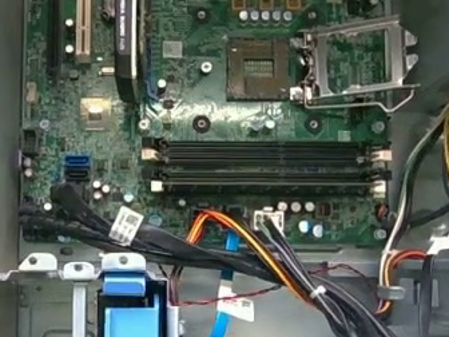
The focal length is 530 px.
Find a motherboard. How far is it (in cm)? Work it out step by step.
Location: (209, 54)
Edges: (25, 75), (399, 84)
Span in pixels = sqrt((399 - 25)^2 + (84 - 75)^2) = 374 px
True span ≈ 24.2 cm
Distance = focal length * true span / span in pixels = 530 * 24.2 / 374 = 34.3 cm
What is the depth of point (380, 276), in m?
0.335
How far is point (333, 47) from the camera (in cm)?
35.5
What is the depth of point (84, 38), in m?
0.344
